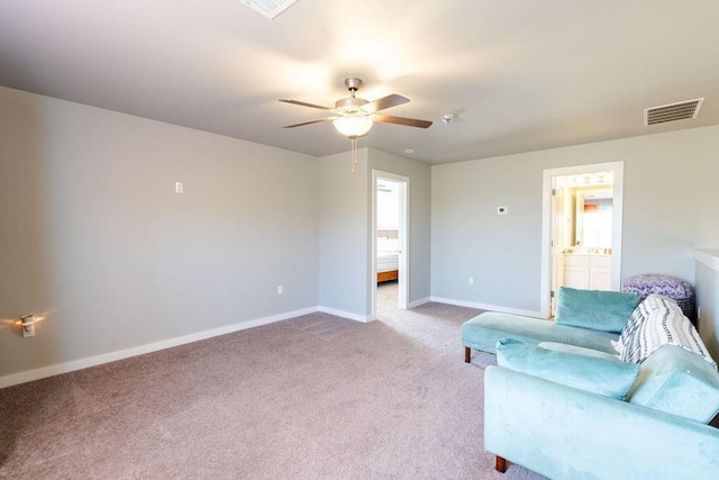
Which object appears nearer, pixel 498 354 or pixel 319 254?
pixel 498 354

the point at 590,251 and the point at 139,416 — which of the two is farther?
the point at 590,251

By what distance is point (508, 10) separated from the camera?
1.75 metres

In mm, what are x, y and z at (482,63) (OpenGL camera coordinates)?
(855, 1226, -2287)

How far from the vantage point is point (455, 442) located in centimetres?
203

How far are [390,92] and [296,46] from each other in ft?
3.07

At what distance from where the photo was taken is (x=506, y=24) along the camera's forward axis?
1.86 metres

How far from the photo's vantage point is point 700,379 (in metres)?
1.26

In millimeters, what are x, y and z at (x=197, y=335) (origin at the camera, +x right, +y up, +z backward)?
(-1913, -1125, -3877)

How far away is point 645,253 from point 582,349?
2.68 m

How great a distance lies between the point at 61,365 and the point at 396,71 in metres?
3.84

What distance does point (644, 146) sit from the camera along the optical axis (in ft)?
13.2

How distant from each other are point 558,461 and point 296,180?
434 cm

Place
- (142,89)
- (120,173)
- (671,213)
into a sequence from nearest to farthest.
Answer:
(142,89)
(120,173)
(671,213)

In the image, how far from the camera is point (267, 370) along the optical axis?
306 cm

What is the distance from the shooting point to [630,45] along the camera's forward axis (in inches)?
81.0

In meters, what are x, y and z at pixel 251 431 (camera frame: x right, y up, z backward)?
(-0.71, -1.25, -2.15)

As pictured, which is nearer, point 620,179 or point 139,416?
point 139,416

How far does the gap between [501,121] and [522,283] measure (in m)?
2.59

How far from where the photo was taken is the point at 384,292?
669 cm

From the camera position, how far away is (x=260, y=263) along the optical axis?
4.49 m

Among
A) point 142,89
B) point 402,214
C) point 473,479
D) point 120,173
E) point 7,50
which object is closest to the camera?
point 473,479

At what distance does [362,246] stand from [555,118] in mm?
2711
